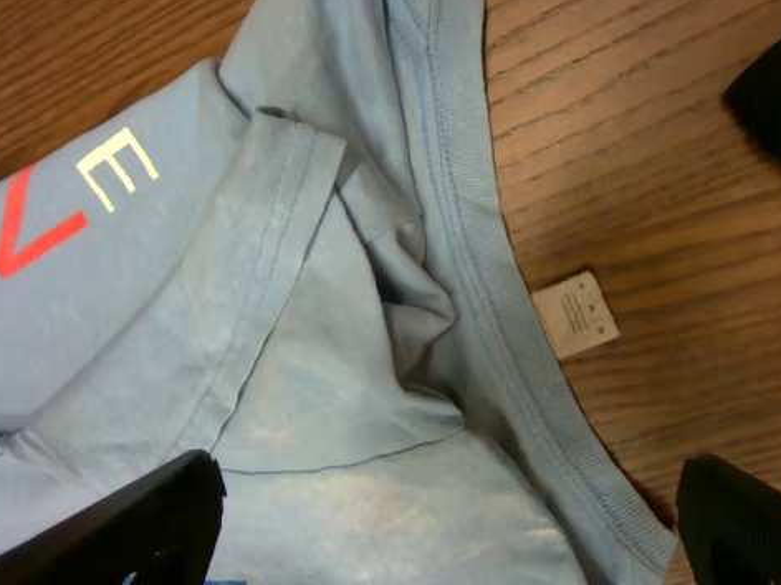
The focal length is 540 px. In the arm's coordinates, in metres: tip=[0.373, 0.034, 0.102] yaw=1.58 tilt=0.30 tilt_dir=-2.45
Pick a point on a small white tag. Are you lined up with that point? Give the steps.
Small white tag: at (579, 326)
Where the gripper would land: (507, 323)
Gap right in the picture ~ 0.026 m
Gap up in the picture ~ 0.000 m
Picture right, in the arm's axes = (cos(yaw), sin(yaw)) = (cos(1.58), sin(1.58)) = (-0.009, 1.000)
Picture up, in the arm's axes = (-sin(yaw), cos(yaw)) = (-1.000, -0.009)
Move = gap right * picture right + gap up * picture up = 0.026 * (-0.009, 1.000) + 0.000 * (-1.000, -0.009) = (0.000, 0.026) m
Goal = tip + move = (0.373, 0.034) + (0.000, 0.026) = (0.373, 0.060) m
Length of the move = sqrt(0.000**2 + 0.026**2) = 0.026 m
Lined up (within 0.02 m)? 0.026 >= 0.02, so no
